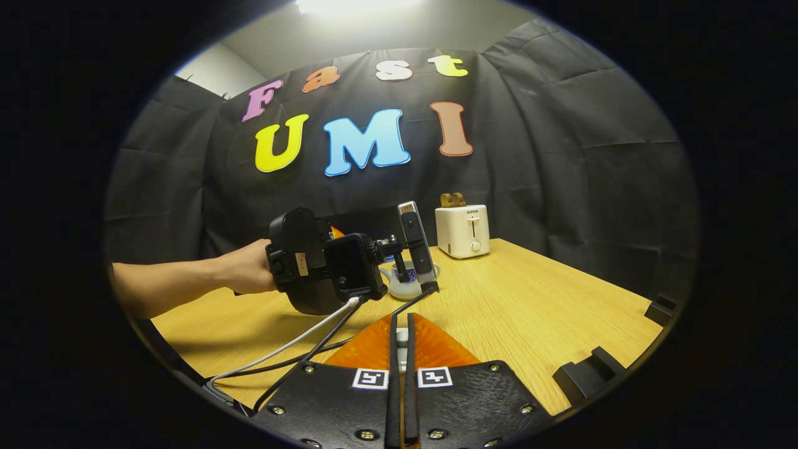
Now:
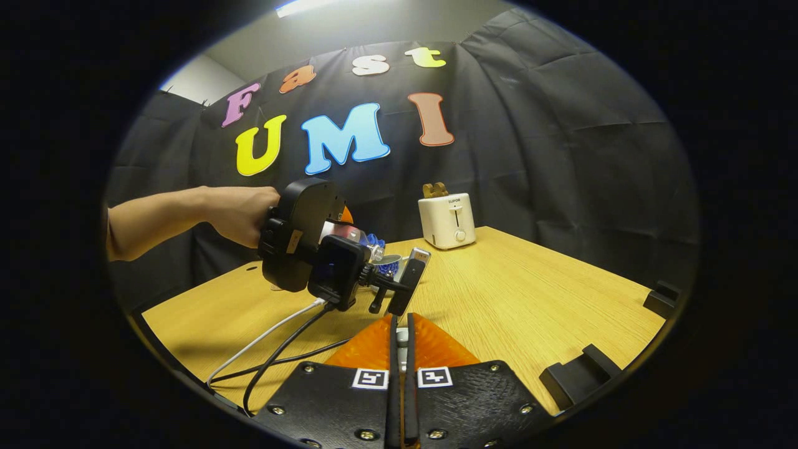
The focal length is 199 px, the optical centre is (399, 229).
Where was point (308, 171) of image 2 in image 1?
[328, 172]
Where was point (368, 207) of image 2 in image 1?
[386, 212]
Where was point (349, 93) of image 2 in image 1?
[372, 97]
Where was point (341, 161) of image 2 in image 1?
[362, 164]
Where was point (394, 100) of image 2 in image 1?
[416, 108]
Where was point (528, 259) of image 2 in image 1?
[540, 271]
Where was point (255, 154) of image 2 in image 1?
[275, 151]
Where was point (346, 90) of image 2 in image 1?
[369, 93]
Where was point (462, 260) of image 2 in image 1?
[477, 270]
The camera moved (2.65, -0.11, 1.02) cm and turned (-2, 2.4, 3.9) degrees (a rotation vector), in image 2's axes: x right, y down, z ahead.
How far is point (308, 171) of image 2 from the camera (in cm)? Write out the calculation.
Same point in image 1: (328, 172)
Lens distortion: too large to triangulate
Estimated depth ≈ 70.3 cm
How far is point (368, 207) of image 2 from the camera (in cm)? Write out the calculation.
Same point in image 1: (386, 212)
Lens distortion: small
Without the rotation = (386, 212) rotated by (2, -2.4, -3.9) degrees = (376, 206)
Shift in x = 376 - 368 = 8 px, too small to triangulate
Estimated depth ≈ 73.4 cm
